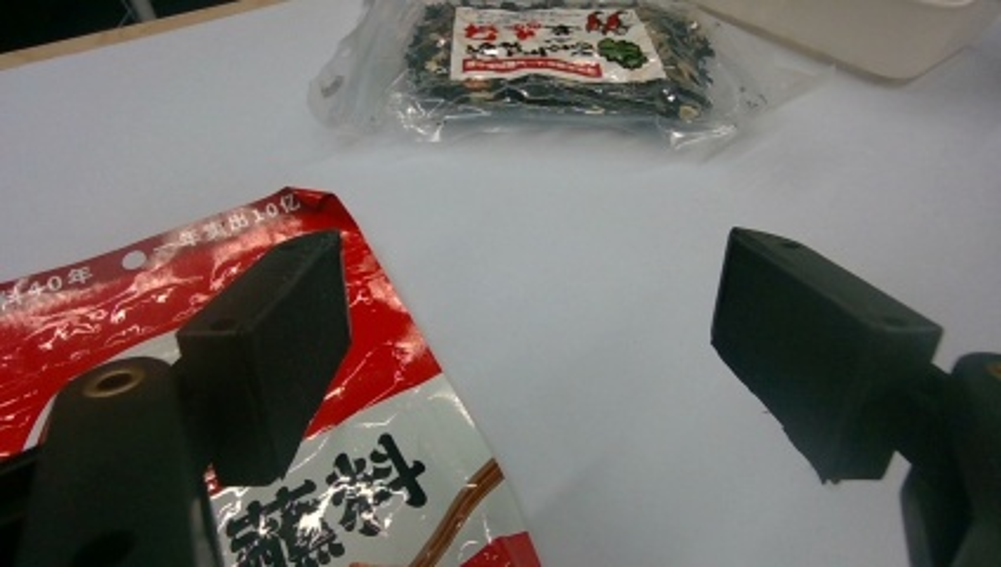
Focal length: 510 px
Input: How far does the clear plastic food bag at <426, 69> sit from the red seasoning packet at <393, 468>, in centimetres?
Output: My estimate is 22.3 cm.
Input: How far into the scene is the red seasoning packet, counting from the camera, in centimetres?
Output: Maybe 15.3 cm.
